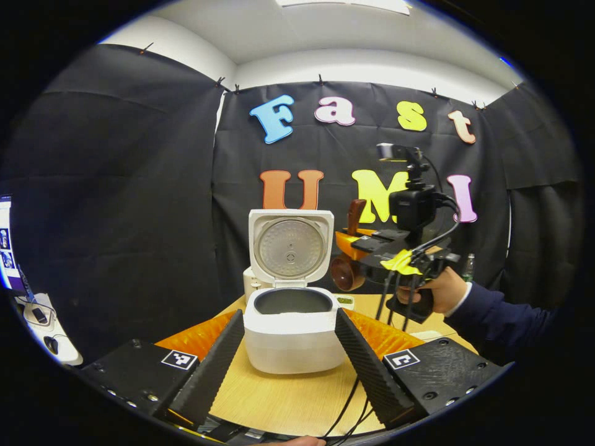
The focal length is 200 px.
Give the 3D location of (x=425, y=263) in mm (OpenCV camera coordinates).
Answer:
(150, 53, 193)

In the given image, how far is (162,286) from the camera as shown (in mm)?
704

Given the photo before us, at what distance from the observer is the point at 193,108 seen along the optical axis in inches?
31.65

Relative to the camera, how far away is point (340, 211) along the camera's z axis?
0.960 m

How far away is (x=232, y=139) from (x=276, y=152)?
0.284 meters

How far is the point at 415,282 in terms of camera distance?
18.6 cm

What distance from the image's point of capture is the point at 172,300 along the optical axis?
0.740 meters

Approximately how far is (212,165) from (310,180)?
0.557 metres

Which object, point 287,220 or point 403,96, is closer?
point 287,220

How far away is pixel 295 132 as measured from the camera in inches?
39.22

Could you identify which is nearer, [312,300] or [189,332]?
[189,332]

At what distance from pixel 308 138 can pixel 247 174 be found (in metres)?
0.403

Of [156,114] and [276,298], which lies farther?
[156,114]

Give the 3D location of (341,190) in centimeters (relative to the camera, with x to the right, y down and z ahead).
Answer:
(21.9, -18.5, 96.4)

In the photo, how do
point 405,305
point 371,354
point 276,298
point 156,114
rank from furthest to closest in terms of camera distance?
point 156,114, point 276,298, point 405,305, point 371,354

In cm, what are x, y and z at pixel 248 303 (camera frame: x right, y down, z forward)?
(-12.3, 22.9, 45.2)

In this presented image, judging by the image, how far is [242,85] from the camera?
1.038 meters

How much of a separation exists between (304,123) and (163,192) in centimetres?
83.7

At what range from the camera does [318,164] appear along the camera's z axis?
985mm

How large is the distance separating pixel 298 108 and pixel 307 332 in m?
1.194

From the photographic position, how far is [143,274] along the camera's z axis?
2.068 ft

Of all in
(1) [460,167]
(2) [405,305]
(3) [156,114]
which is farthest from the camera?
(1) [460,167]

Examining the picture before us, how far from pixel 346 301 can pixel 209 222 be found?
802 millimetres
